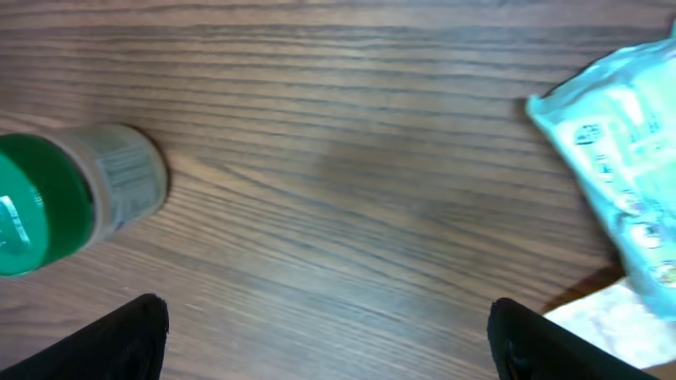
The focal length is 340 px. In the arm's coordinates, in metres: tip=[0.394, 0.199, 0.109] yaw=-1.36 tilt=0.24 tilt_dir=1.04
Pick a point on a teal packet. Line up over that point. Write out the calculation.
Teal packet: at (623, 181)
Spot straight below the gripper: (370, 198)
Gap right in the image: about 0.115 m
Gap up in the image: about 0.022 m
Image right, in the arm's axes = (cos(yaw), sin(yaw)) = (cos(-1.36), sin(-1.36)) = (0.209, -0.978)
Image up, in the arm's axes = (-sin(yaw), cos(yaw)) = (0.978, 0.209)
Move = gap right * image right + gap up * image up = 0.115 * (0.209, -0.978) + 0.022 * (0.978, 0.209) = (0.046, -0.108) m
Goal = tip + move = (0.394, 0.199) + (0.046, -0.108) = (0.440, 0.091) m
Length of the move = sqrt(0.046^2 + (-0.108)^2) = 0.117 m
Lined up to begin with (within 0.02 m)? 0.117 >= 0.02, so no
